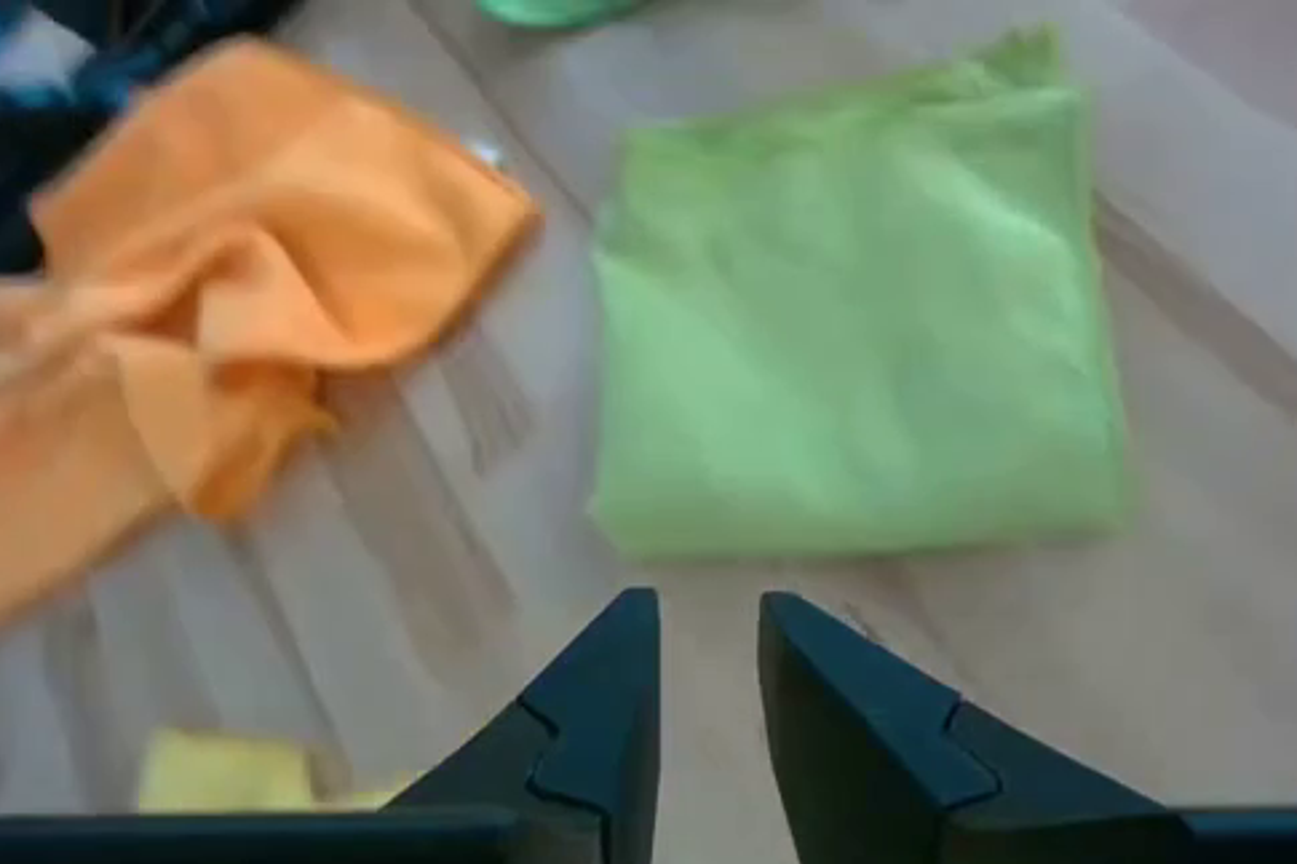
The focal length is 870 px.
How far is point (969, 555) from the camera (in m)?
0.241
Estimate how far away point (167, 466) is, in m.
0.346
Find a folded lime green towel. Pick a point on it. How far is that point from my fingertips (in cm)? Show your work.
Where the fingertips would meet: pixel (732, 628), depth ≈ 10.9 cm
Folded lime green towel: pixel (862, 327), depth ≈ 26.8 cm
Ahead = object depth - fingertip depth = 26.8 - 10.9 = 15.9 cm
Right of the fingertips ≈ 5.6 cm
Down from the fingertips ≈ -6.6 cm
Straight-line distance = sqrt(ahead^2 + right^2 + down^2) = sqrt(15.9^2 + 5.6^2 + (-6.6)^2) = 18.1 cm
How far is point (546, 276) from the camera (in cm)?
32.3
